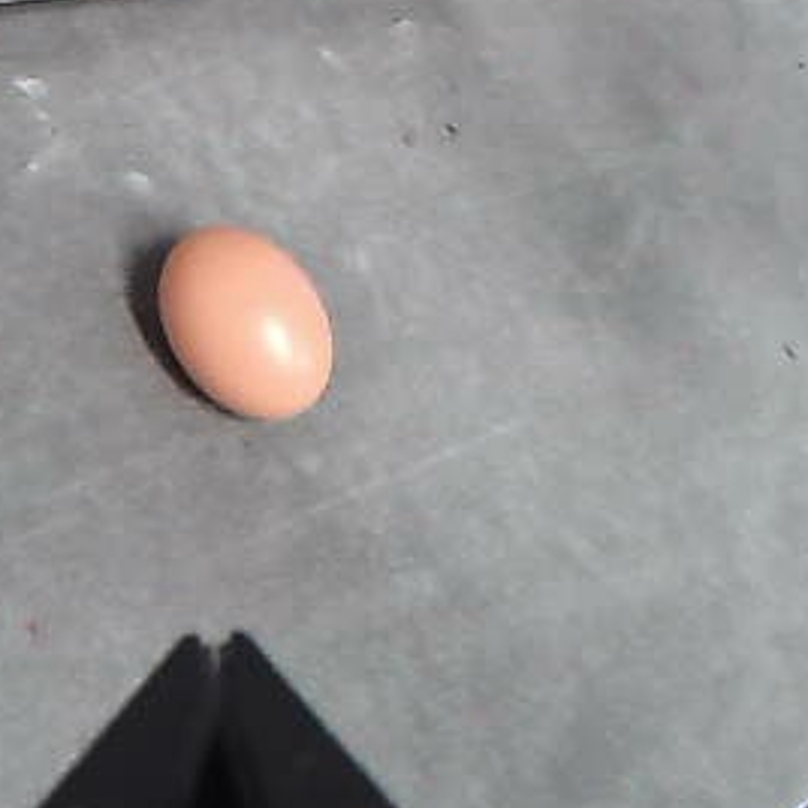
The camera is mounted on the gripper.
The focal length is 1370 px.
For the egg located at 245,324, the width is 1.7 in.
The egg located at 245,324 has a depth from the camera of 14.7 in.
